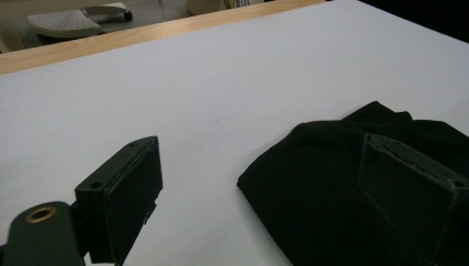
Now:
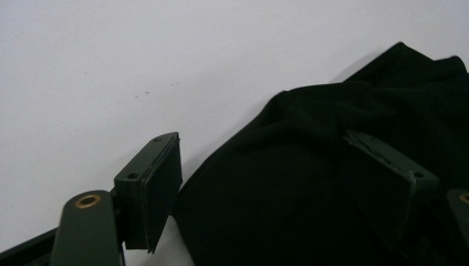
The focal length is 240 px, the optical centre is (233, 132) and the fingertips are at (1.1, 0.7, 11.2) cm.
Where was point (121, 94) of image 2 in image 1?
[199, 120]
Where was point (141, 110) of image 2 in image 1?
[212, 130]
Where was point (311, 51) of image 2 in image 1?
[318, 103]
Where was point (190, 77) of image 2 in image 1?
[242, 113]
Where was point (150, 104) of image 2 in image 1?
[218, 127]
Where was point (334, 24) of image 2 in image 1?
[333, 88]
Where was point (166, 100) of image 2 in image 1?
[227, 126]
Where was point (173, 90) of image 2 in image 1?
[231, 120]
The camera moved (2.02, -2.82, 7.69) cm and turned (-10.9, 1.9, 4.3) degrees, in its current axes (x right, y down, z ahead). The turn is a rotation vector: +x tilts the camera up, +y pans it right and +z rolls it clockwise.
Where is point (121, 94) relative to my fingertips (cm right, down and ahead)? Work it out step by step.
In image 1: (199, 120)
Lens distortion: small
Corrected for the turn = (199, 120) rotated by (10.9, -1.9, -4.3) degrees = (187, 76)
Shift in x = 187 − 121 = 66 px
Pixels from centre = 187 − 233 = -46 px
Depth = (focal length × move right − pixels from centre × move ahead) ÷ shift = (240 × 2.02 − (-46) × 7.69) ÷ 66 = (484.8 − (-353.74)) ÷ 66 = 838.54 ÷ 66 = 12.7 cm
Right of the camera = (x − centre x) × depth ÷ focal length = (121 − 233) × 12.7 ÷ 240 = -5.9 cm
Down from the camera = (y − centre y) × depth ÷ focal length = (94 − 132) × 12.7 ÷ 240 = -2.0 cm
From the fingertips = (right, down, depth) − fingertips = (-5.9, -2.0, 12.7) − (1.1, 0.7, 11.2) = (-7.0, -2.7, 1.5) cm
Would closing now pinch that exact spot? no
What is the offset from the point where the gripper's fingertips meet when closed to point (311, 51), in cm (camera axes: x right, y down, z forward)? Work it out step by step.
In image 1: (318, 103)
Lens distortion: small
Corrected for the turn = (318, 103) rotated by (10.9, -1.9, -4.3) degrees = (308, 49)
Shift in x = 308 − 311 = -3 px, too small to triangulate
Depth ≈ 16.1 cm
Right of the camera = (x − centre x) × depth ÷ focal length = (311 − 233) × 16.1 ÷ 240 = 5.2 cm
Down from the camera = (y − centre y) × depth ÷ focal length = (51 − 132) × 16.1 ÷ 240 = -5.4 cm
From the fingertips = (right, down, depth) − fingertips = (5.2, -5.4, 16.1) − (1.1, 0.7, 11.2) = (4.1, -6.1, 4.9) cm
Would closing now pinch that exact spot? no
